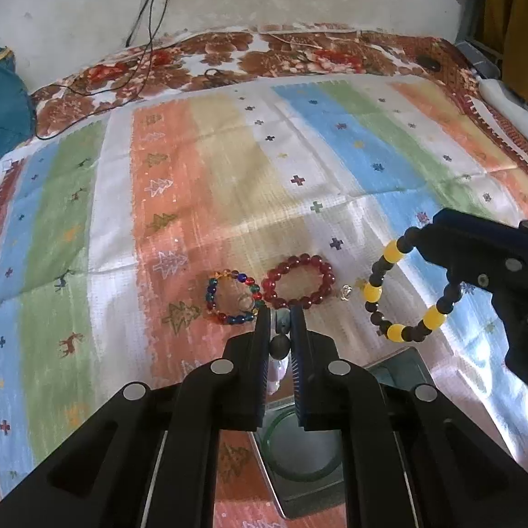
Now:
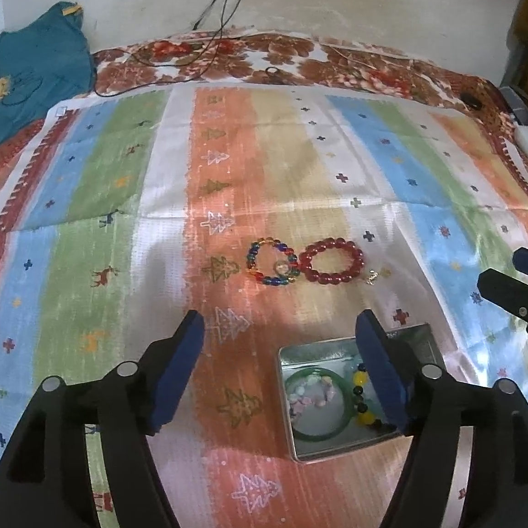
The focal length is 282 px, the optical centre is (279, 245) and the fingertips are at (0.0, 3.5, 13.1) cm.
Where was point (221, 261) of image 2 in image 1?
[180, 307]
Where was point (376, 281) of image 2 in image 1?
[352, 296]
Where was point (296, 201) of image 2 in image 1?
[249, 220]
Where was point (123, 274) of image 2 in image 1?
[87, 339]
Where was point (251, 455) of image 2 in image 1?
[249, 503]
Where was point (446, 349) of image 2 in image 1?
[439, 357]
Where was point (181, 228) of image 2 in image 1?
[133, 277]
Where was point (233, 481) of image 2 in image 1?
out of view
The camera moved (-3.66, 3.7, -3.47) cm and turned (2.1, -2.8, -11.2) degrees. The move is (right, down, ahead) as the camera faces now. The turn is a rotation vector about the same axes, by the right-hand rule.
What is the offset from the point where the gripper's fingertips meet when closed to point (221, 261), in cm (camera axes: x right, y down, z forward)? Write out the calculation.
Same point in image 1: (180, 307)
Lens distortion: too large to triangulate
Estimated depth ≈ 31.2 cm
Right of the camera = (x - centre x) * depth / focal length = (221 - 279) * 31.2 / 282 = -6.4 cm
Down from the camera = (y - centre y) * depth / focal length = (261 - 245) * 31.2 / 282 = 1.8 cm
From the fingertips = (right, down, depth) - fingertips = (-6.4, 1.8, 31.2) - (0.0, 3.5, 13.1) = (-6.4, -1.7, 18.1) cm
Between the fingers? no
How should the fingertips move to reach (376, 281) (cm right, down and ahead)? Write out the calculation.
Same point in image 1: (352, 296)
Lens distortion: small
Corrected for the turn = (352, 296) rotated by (-2.1, 2.8, 11.2) degrees = (355, 322)
Parallax in y = 322 - 281 = 41 px
Pixels from centre = 322 - 245 = 77 px
Depth = (focal length * move down - pixels from centre * move ahead) / parallax = (282 * 3.7 - 77 * (-3.47)) / 41 = (1043.4 - (-267.19)) / 41 = 1310.59 / 41 = 32.0 cm
Right of the camera ≈ 11.6 cm
Down from the camera ≈ 4.3 cm
From the fingertips = (right, down, depth) - fingertips = (11.6, 4.3, 32.0) - (0.0, 3.5, 13.1) = (11.6, 0.8, 18.9) cm
Between the fingers? no
